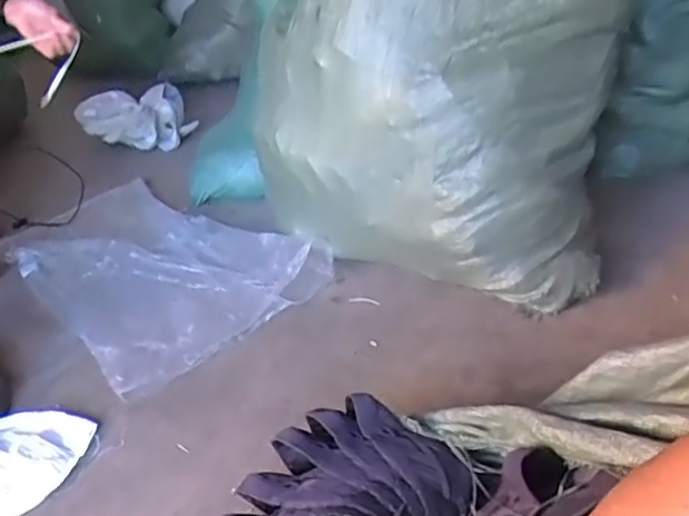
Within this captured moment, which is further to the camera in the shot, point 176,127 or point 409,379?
point 176,127

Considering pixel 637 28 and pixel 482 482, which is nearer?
pixel 482 482

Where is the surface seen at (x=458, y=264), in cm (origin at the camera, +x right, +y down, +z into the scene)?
(24.4, 1.5, 146.6)

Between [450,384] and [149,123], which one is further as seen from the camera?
[149,123]

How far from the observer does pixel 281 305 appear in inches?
58.00

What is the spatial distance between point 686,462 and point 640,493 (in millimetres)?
29

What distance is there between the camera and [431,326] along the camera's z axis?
58.02 inches

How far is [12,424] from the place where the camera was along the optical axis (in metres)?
1.104

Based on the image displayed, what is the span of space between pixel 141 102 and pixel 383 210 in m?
1.470

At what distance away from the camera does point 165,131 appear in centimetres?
250.7

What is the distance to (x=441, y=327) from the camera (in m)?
1.477

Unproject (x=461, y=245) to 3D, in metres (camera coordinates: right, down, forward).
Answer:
(0.244, -0.026, 1.427)

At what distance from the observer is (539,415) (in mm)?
842

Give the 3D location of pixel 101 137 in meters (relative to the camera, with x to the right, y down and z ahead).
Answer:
(-0.891, -0.442, 2.357)

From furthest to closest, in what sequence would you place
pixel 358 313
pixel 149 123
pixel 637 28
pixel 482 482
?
pixel 149 123
pixel 637 28
pixel 358 313
pixel 482 482

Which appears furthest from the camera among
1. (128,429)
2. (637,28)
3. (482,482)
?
(637,28)

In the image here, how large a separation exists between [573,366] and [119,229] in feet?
4.213

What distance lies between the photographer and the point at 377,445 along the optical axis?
874 mm

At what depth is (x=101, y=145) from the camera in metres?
2.333

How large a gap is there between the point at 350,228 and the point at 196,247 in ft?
1.460

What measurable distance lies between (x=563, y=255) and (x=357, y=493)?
87.3 cm

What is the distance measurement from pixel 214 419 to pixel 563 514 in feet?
2.053

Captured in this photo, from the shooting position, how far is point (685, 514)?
0.312m
